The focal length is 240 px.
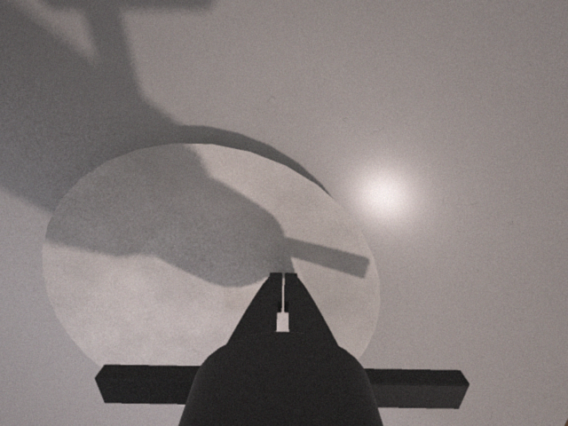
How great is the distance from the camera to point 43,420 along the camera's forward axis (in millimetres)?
231

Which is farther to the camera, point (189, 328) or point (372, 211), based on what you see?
point (189, 328)

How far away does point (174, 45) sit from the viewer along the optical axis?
113 mm

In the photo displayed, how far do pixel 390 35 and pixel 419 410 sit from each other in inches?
11.00

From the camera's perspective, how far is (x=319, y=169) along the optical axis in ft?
0.438

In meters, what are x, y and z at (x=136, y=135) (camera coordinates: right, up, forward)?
(-0.078, 0.041, 0.129)

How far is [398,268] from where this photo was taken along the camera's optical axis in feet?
0.513

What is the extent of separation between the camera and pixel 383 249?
15.2cm

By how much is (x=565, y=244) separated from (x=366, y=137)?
0.142 meters

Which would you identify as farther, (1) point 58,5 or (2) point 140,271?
(2) point 140,271

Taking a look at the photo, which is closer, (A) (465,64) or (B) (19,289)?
(A) (465,64)

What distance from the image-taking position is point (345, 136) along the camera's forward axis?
0.127 metres

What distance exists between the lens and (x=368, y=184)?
5.35 inches

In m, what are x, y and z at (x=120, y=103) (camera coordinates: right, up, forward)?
(-0.083, 0.055, 0.123)

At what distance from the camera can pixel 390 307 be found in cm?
16.9

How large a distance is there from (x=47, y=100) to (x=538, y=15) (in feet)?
0.763

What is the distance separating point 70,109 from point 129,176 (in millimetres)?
48
